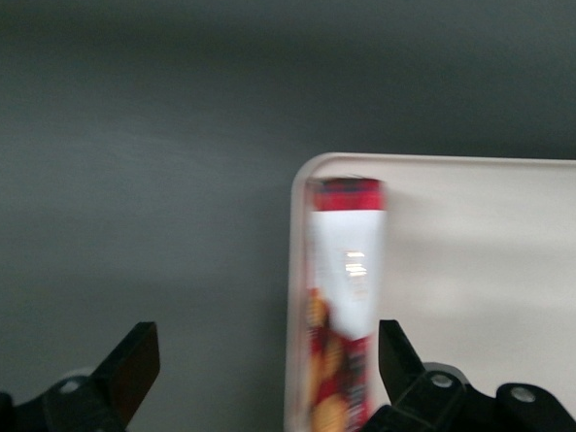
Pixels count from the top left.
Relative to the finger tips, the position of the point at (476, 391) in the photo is lower.
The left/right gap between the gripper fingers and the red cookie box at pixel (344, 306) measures 0.04 m to the right.
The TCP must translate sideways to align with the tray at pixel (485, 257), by 0.17 m to the right.
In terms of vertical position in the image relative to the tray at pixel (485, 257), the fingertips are further down.
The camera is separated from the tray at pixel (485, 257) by 0.30 m.
